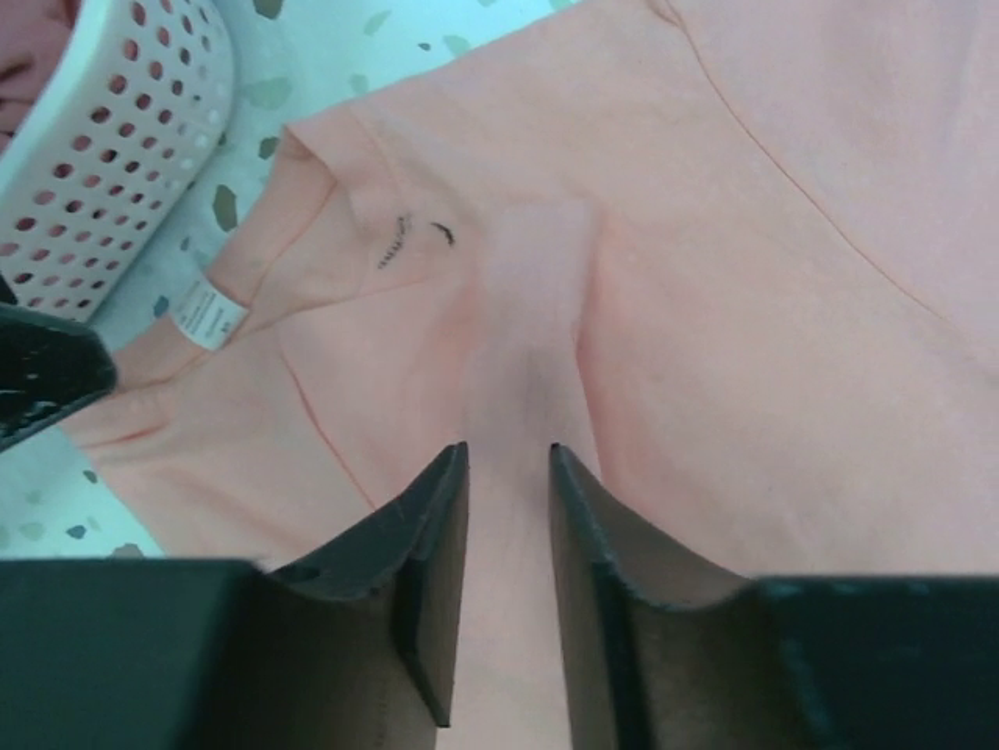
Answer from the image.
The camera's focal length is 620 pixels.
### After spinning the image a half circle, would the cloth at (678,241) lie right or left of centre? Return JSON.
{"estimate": "left"}

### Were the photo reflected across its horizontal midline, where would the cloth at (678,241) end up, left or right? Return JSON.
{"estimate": "right"}

